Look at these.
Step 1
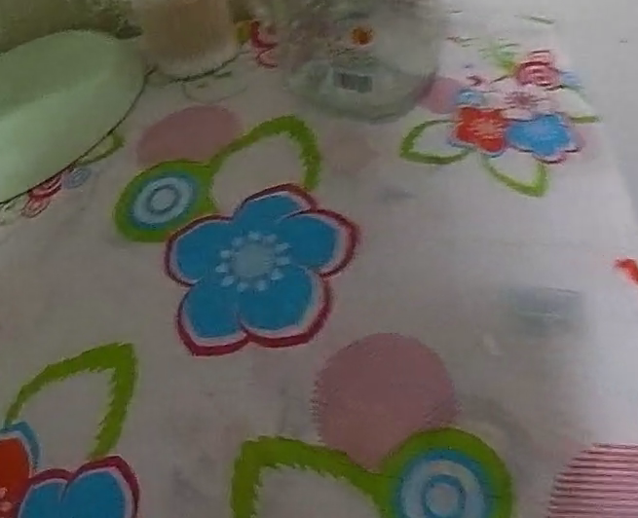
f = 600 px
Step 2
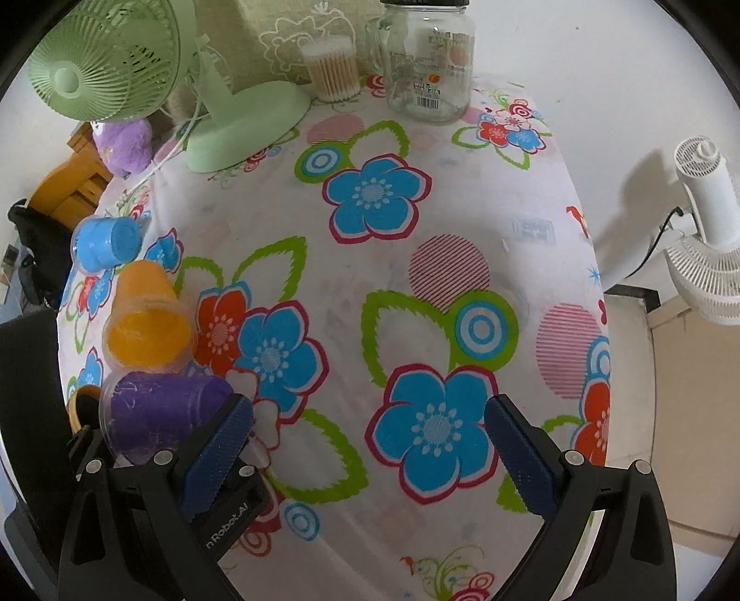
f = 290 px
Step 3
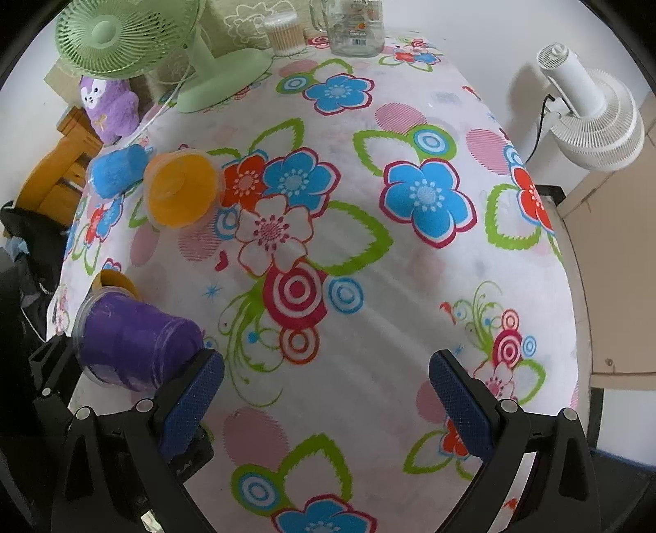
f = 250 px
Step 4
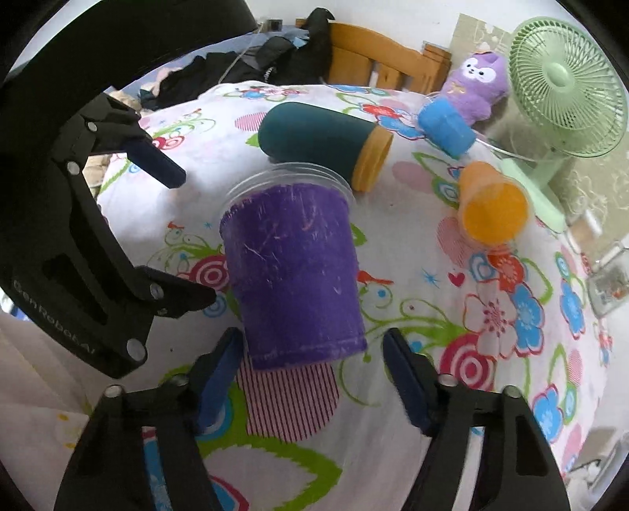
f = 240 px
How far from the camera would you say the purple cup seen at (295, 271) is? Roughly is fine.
Around 0.09 meters.
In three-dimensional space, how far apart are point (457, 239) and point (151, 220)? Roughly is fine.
Around 0.26 meters.
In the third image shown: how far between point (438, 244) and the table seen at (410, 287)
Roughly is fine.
Around 0.04 meters.
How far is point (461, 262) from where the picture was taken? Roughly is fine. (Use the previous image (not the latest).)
Around 0.17 meters.
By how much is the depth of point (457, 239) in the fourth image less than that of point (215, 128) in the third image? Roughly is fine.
0.07 meters.
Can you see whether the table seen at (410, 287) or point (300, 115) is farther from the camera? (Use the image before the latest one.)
Point (300, 115).
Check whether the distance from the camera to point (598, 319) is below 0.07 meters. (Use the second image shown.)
Nope.
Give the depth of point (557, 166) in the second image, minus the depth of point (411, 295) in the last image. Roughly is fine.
0.04 meters.
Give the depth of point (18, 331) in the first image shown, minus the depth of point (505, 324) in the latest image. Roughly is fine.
0.10 meters.
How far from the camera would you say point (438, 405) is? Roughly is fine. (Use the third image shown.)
Around 0.15 meters.
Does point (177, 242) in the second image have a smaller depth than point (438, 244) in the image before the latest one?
Nope.
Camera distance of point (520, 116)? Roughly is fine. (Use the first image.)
Around 0.31 meters.
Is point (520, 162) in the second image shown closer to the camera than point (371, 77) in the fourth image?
Yep.
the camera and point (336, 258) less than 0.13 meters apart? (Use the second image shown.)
Nope.
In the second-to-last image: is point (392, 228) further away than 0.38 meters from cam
Nope.
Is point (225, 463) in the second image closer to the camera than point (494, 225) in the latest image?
Yep.
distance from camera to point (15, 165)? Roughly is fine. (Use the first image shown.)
Around 0.32 meters.
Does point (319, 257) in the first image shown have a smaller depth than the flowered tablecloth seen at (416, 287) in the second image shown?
Nope.
